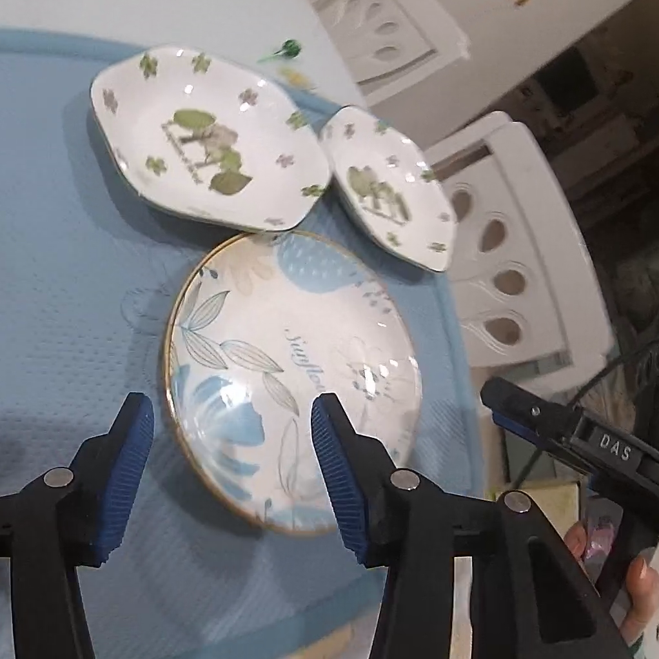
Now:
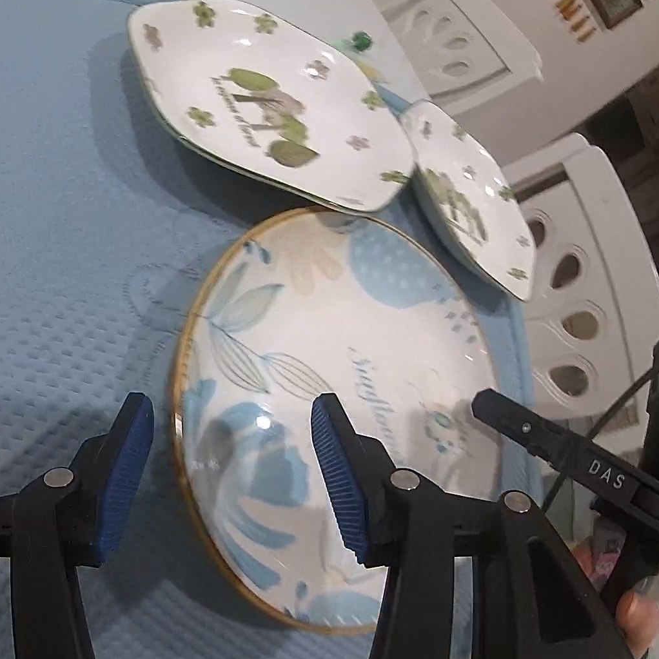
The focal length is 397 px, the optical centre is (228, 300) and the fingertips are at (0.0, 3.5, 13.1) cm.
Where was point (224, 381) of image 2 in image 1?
[195, 364]
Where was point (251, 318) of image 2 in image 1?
[209, 318]
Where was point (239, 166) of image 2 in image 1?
[188, 213]
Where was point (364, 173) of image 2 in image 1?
[289, 189]
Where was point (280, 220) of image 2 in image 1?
[223, 247]
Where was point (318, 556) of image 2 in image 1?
[278, 478]
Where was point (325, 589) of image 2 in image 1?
[285, 502]
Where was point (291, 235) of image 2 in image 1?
[232, 254]
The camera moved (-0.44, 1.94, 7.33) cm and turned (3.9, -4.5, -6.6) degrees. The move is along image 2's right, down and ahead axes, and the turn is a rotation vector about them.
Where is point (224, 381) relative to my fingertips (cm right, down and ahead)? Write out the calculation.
Match in image 1: (195, 364)
Lens distortion: small
Corrected for the turn = (195, 364) rotated by (-3.9, 4.5, 6.6) degrees = (217, 389)
Shift in y = 389 - 381 = 8 px, too small to triangulate
Estimated depth ≈ 15.3 cm
Right of the camera = (x - centre x) × depth / focal length = (224 - 228) × 15.3 / 397 = -0.2 cm
Down from the camera = (y - centre y) × depth / focal length = (381 - 300) × 15.3 / 397 = 3.1 cm
From the fingertips = (right, down, depth) - fingertips = (-0.2, 3.1, 15.3) - (0.0, 3.5, 13.1) = (-0.2, -0.4, 2.2) cm
Between the fingers? no
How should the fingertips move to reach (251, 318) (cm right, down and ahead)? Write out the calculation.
Match in image 1: (209, 318)
Lens distortion: small
Corrected for the turn = (209, 318) rotated by (-3.9, 4.5, 6.6) degrees = (237, 345)
Shift in y = 345 - 318 = 27 px
Pixels from centre = 345 - 300 = 45 px
Depth = (focal length × move down - pixels from centre × move ahead) / shift = (397 × 1.94 - 45 × 7.33) / 27 = (770.18 - 329.85) / 27 = 440.33 / 27 = 16.3 cm
Right of the camera = (x - centre x) × depth / focal length = (251 - 228) × 16.3 / 397 = 0.9 cm
Down from the camera = (y - centre y) × depth / focal length = (318 - 300) × 16.3 / 397 = 0.7 cm
From the fingertips = (right, down, depth) - fingertips = (0.9, 0.7, 16.3) - (0.0, 3.5, 13.1) = (0.9, -2.8, 3.2) cm
Between the fingers? no
